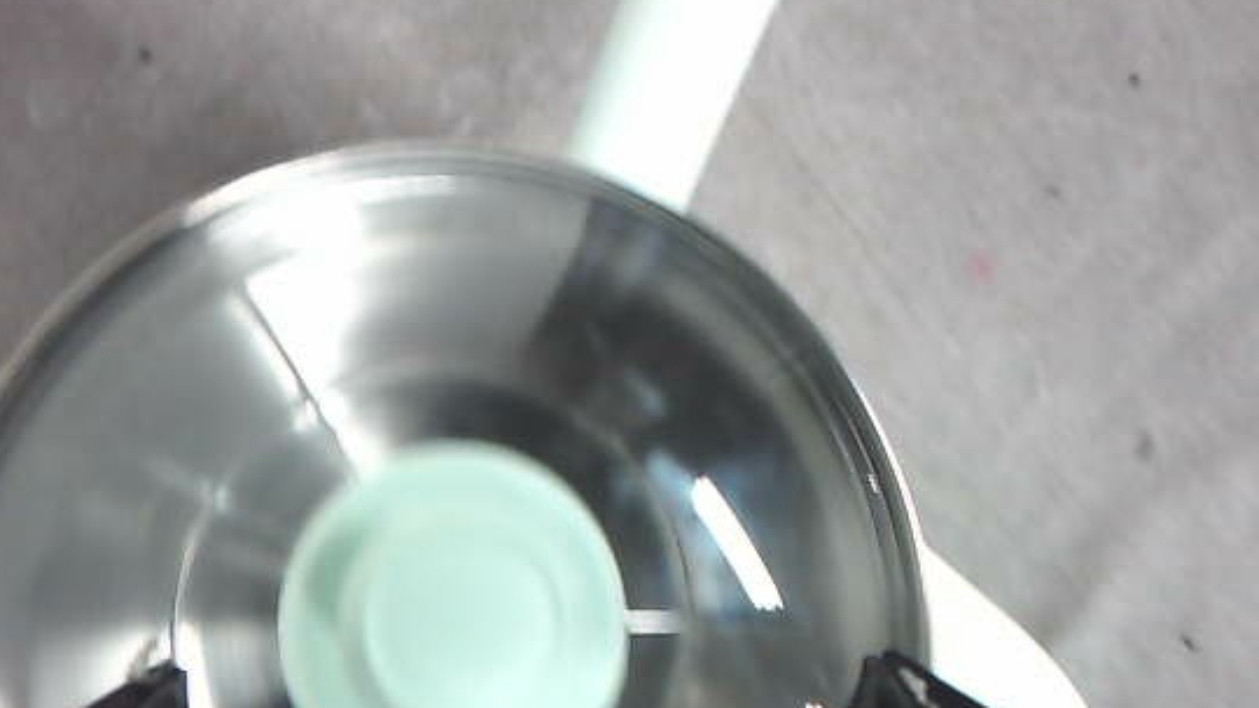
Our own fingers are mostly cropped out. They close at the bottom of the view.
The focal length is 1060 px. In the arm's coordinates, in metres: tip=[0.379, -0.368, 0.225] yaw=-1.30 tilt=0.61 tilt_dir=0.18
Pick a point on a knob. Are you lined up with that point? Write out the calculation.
Knob: pixel (451, 627)
Going straight down, the gripper lands at: (534, 691)
Offset right in the image ≈ -0.010 m
Offset up in the image ≈ 0.007 m
Image right, in the arm's axes = (cos(yaw), sin(yaw)) = (cos(-1.30), sin(-1.30)) = (0.267, -0.964)
Image up, in the arm's axes = (-sin(yaw), cos(yaw)) = (0.964, 0.267)
Move = offset right × image right + offset up × image up = -0.010 × (0.267, -0.964) + 0.007 × (0.964, 0.267) = (0.004, 0.012) m
Target = tip + move = (0.379, -0.368) + (0.004, 0.012) = (0.383, -0.356) m
Distance to move = √(0.004² + 0.012²) = 0.013 m
Lined up (within 0.02 m)? 0.013 < 0.02, so yes
